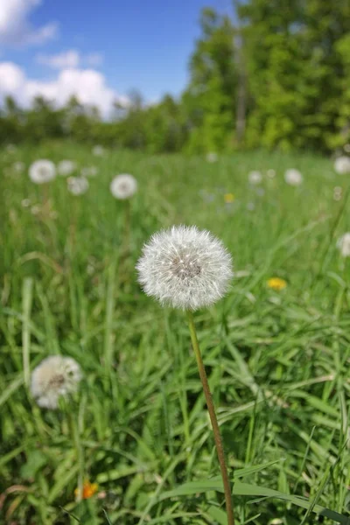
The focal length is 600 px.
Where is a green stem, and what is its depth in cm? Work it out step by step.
Location: (213, 421)
Edge pixels: (189, 311), (233, 524)
Size in pixels = √((233 - 189)² + (524 - 311)²) = 217 px
Actual size ≈ 9.9 cm
Depth = focal length · actual size / size in pixels = 600 · 9.9 / 217 = 27.4 cm
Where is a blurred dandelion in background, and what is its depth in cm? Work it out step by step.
Location: (54, 380)
Edge pixels: (36, 402), (73, 359)
Size in pixels = √((73 - 36)² + (402 - 359)²) = 57 px
Actual size ≈ 4.3 cm
Depth = focal length · actual size / size in pixels = 600 · 4.3 / 57 = 45.3 cm
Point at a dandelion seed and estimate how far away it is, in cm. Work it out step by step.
Location: (185, 268)
Edge pixels: (138, 261), (232, 275)
Size in pixels = √((232 - 138)² + (275 - 261)²) = 95 px
Actual size ≈ 4.6 cm
Depth = focal length · actual size / size in pixels = 600 · 4.6 / 95 = 29.1 cm
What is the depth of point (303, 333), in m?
0.44
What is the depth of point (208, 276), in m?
0.29
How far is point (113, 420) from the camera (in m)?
0.47
